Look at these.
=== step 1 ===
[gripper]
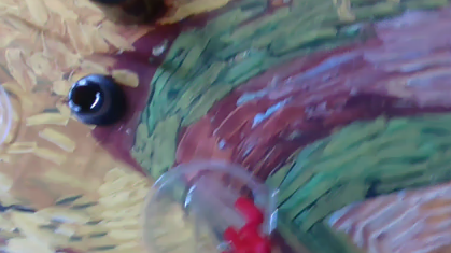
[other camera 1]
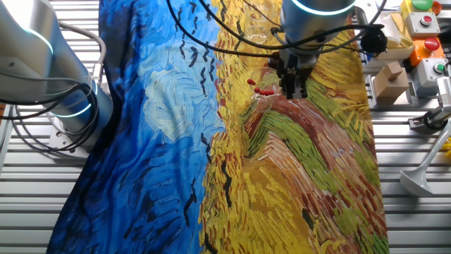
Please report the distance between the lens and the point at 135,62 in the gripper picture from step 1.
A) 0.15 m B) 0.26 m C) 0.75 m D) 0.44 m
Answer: D
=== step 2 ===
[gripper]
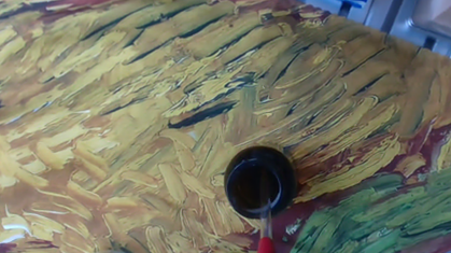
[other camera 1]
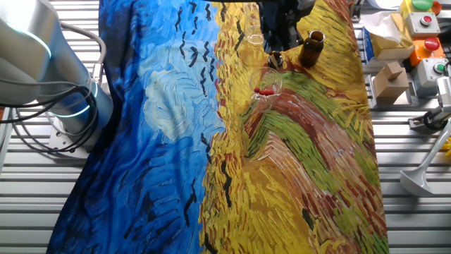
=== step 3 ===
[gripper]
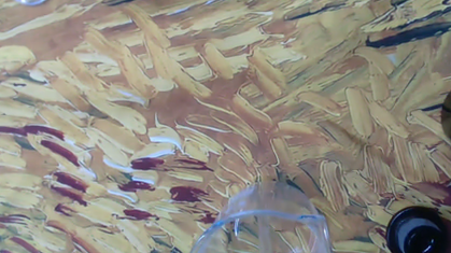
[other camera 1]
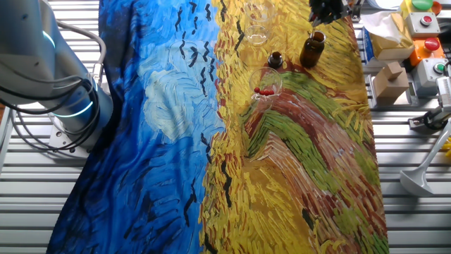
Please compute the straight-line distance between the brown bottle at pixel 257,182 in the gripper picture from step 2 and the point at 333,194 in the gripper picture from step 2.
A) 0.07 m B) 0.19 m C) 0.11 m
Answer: C
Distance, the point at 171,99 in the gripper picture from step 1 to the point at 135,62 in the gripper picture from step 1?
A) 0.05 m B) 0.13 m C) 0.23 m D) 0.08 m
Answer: A
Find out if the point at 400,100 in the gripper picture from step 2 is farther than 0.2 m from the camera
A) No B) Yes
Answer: B
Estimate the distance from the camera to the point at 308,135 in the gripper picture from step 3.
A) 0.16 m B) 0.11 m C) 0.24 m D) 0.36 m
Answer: D
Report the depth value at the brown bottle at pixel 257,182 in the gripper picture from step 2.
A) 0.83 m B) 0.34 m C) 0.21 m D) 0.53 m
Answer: B
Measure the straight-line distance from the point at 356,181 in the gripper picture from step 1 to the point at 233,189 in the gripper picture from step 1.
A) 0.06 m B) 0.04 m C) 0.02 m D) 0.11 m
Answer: D
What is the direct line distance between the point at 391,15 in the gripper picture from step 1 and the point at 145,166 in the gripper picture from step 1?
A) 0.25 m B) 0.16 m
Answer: A
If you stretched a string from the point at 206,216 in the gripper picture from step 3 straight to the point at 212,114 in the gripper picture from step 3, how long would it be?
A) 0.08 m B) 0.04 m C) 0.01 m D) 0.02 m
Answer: A
